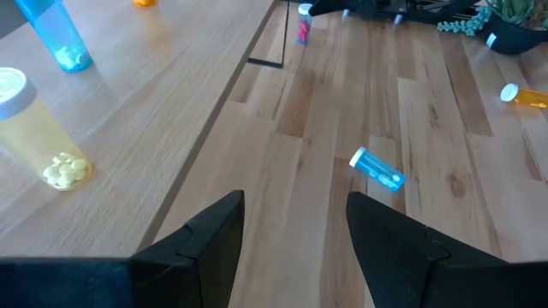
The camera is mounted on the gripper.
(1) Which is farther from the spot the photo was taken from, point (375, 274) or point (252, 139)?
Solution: Point (252, 139), it's more distant.
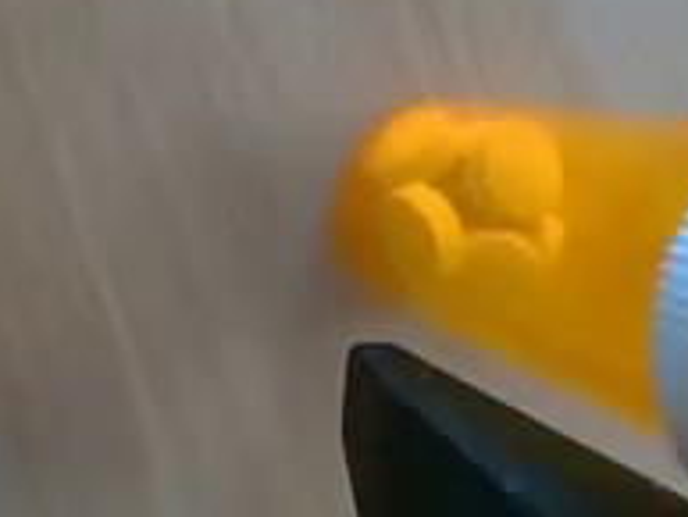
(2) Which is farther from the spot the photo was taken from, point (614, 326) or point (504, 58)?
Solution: Point (504, 58), it's more distant.
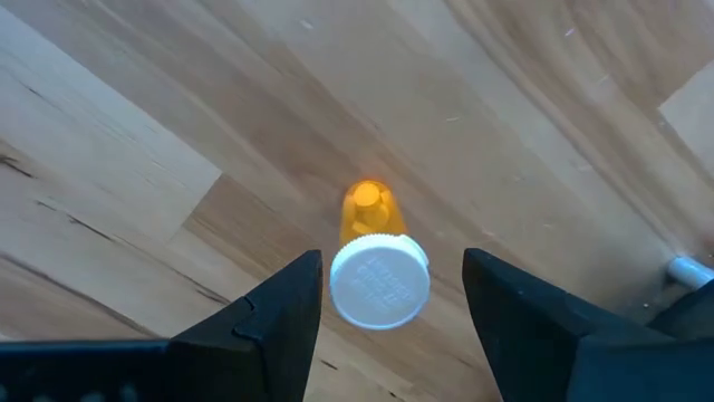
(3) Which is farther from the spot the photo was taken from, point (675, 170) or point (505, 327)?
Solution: Point (675, 170), it's more distant.
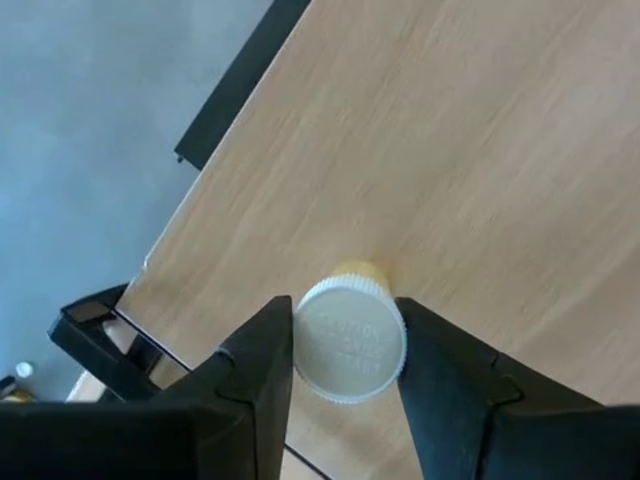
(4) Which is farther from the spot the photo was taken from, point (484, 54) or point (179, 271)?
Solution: Point (179, 271), it's more distant.
